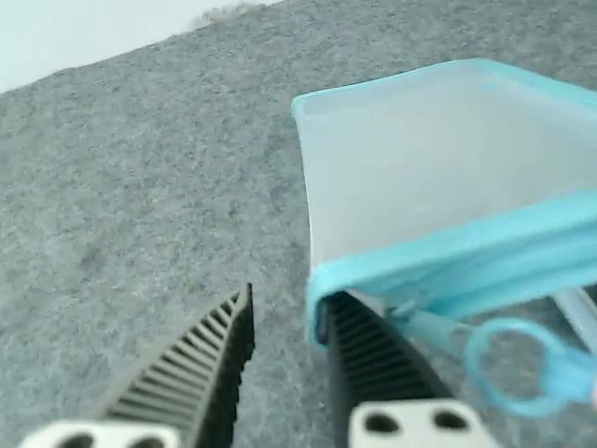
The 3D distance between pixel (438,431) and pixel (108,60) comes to 0.422 m.
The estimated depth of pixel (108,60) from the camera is 0.391 m.
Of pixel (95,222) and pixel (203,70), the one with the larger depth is pixel (203,70).
